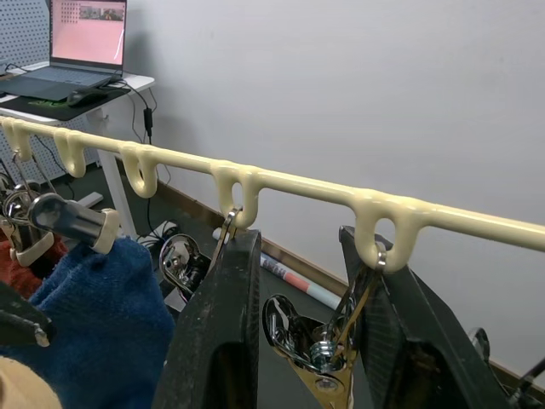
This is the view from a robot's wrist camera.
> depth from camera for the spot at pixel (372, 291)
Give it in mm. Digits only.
75
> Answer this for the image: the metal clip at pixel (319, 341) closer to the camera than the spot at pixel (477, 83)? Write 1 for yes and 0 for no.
1
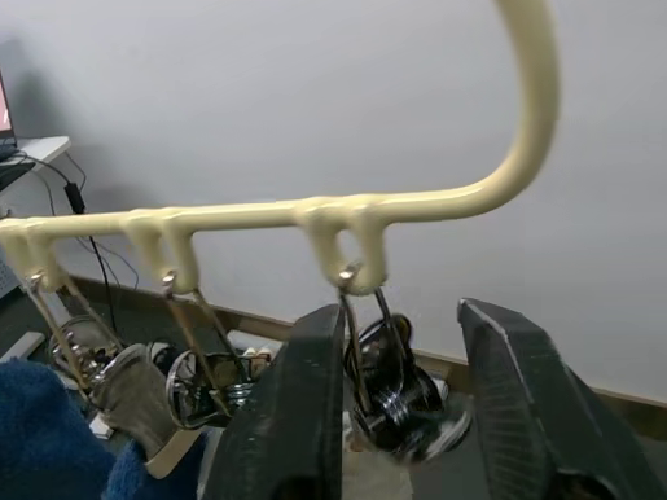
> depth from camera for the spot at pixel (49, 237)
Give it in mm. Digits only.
142
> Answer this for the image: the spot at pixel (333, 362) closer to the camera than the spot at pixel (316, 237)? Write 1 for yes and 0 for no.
1
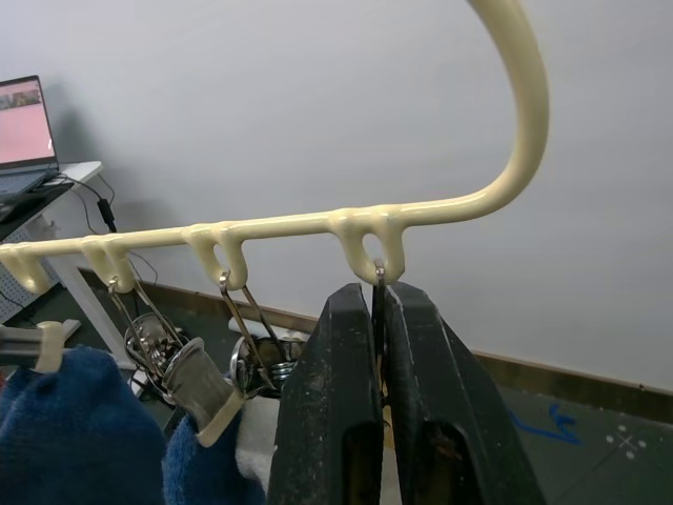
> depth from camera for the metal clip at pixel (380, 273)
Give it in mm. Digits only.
104
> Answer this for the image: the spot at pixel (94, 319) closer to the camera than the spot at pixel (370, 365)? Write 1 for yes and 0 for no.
0
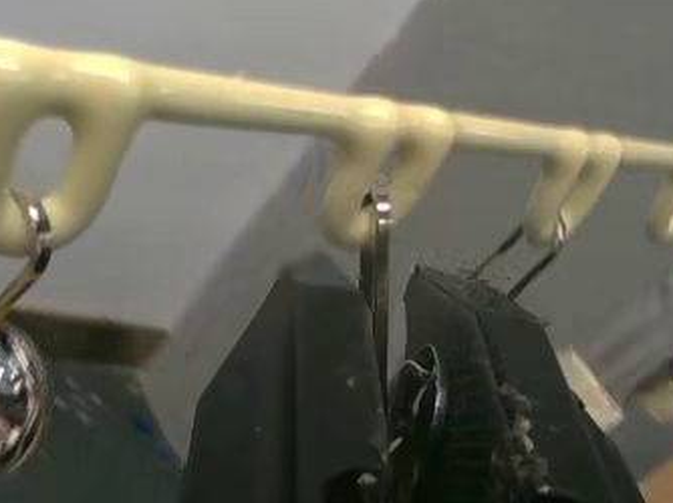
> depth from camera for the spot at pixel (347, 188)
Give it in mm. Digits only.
101
